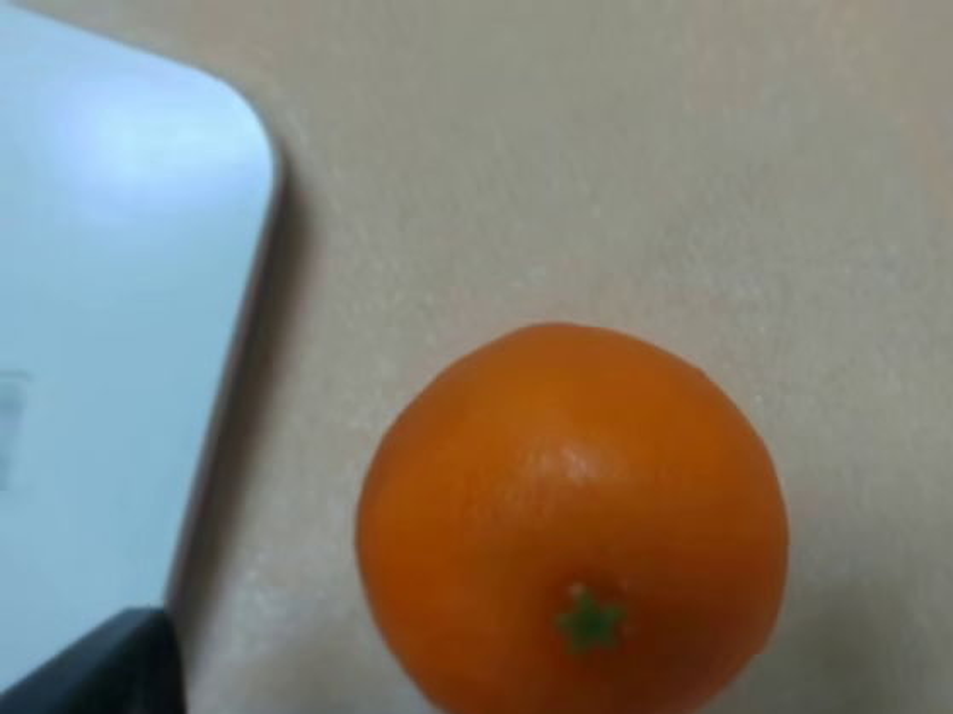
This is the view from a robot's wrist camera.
Q: Estimate the left/right move needed to align the gripper with the fruit.
A: right: 0.2 cm
Q: How far does the arm still need to advance before the fingertips are even with the fruit?
A: 2.8 cm
